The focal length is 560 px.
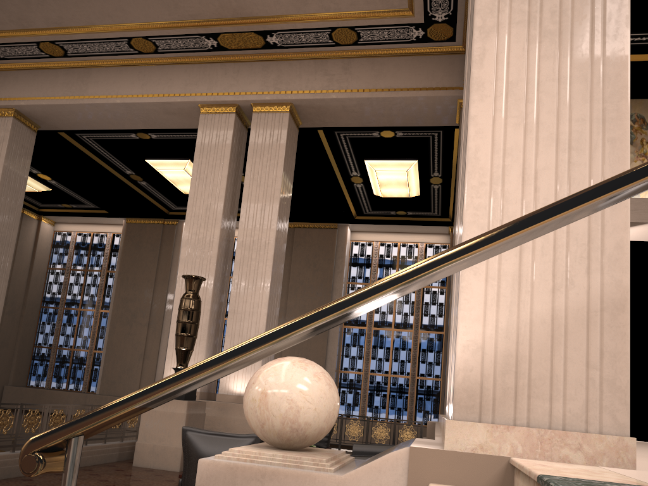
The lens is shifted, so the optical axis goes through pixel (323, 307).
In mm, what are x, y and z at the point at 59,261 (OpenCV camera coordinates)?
(-9032, -1568, 19015)

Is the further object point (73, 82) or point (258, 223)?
point (73, 82)

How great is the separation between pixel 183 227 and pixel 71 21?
324 inches

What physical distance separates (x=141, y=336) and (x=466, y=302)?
16.0 m

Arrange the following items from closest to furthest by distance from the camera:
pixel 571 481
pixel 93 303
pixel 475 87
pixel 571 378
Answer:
pixel 571 481
pixel 571 378
pixel 475 87
pixel 93 303

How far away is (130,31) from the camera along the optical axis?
9.85m

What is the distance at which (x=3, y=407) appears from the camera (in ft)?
57.0

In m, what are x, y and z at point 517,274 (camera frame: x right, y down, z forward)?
(0.85, -0.14, 2.44)

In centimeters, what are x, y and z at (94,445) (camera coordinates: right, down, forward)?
(-311, 187, 756)

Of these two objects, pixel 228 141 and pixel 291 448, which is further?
pixel 228 141

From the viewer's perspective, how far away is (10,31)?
10.3 meters

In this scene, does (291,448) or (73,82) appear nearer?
(291,448)

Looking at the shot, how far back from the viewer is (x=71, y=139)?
12.8 m

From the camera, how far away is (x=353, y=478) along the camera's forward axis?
7.86ft

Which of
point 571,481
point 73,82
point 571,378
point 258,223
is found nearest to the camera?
point 571,481

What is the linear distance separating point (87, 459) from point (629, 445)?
6.86 metres

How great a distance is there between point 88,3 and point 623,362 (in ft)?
33.6

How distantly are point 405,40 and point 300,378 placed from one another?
27.4ft

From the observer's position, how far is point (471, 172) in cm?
257

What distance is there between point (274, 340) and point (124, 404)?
59cm

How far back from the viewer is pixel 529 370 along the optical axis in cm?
237

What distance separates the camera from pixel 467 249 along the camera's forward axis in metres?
1.84

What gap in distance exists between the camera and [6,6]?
963 cm
